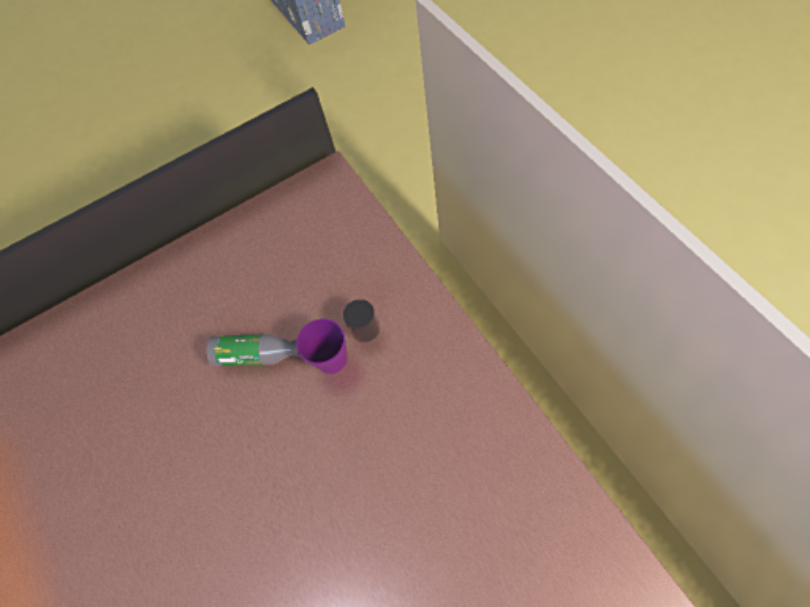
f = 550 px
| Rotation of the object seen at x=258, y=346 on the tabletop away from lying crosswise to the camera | 1° |
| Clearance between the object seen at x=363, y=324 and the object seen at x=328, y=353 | 0.7 inches |
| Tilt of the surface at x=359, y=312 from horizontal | 0° |
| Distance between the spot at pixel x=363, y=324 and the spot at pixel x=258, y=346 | 7.8 inches |
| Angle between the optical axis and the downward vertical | 28° |
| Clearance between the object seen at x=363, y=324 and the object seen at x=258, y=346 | 3.7 inches |
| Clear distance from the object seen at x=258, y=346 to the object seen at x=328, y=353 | 0.7 inches |
